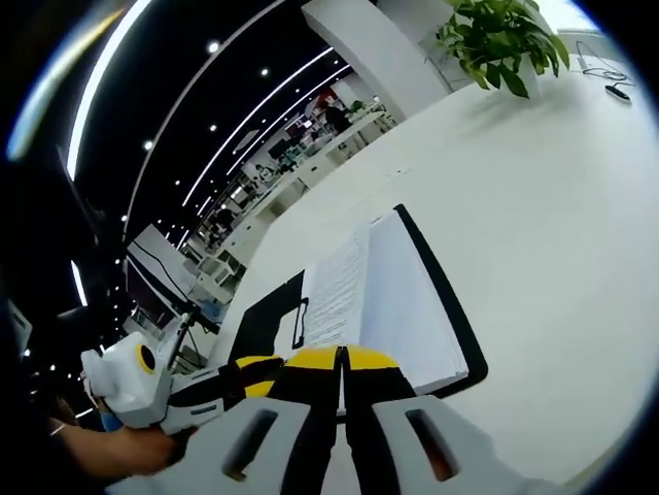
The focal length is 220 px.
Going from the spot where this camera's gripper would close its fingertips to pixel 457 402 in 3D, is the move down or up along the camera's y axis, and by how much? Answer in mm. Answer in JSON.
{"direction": "down", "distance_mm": 53}

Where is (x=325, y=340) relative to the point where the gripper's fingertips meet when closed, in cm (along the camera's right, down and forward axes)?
(-1.9, 4.8, 13.3)

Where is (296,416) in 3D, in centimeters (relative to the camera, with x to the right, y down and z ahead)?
(-1.3, 4.9, 5.1)

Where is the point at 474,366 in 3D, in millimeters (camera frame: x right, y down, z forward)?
(108, 90, 131)

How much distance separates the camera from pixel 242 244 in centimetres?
270.5

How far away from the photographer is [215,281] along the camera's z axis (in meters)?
3.083

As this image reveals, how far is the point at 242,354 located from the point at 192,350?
173.6 cm

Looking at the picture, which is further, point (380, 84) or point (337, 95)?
point (337, 95)

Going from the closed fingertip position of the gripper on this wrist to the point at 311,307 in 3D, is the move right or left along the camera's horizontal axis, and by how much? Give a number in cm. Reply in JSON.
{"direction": "left", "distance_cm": 4.6}

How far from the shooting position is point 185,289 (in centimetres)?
369.5

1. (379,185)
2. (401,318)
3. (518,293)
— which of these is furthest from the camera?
(379,185)

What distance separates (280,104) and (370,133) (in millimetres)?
3103

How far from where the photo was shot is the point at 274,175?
5678 mm

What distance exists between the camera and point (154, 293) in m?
0.437

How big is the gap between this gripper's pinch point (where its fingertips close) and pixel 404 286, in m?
0.132

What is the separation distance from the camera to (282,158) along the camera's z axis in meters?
5.125

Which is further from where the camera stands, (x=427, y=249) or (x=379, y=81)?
(x=379, y=81)

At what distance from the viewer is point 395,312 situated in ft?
0.708

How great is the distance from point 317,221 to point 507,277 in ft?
1.814

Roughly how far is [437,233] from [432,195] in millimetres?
98

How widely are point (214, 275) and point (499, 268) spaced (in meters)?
3.587

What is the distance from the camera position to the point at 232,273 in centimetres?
298.3

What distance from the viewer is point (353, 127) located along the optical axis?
2.486 metres

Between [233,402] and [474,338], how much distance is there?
0.690 feet

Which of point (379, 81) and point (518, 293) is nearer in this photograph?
point (518, 293)

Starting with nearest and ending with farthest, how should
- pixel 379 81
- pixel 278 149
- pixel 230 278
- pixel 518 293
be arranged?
pixel 518 293, pixel 379 81, pixel 230 278, pixel 278 149

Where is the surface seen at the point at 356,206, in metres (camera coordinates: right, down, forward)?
(0.045, -0.113, 0.517)
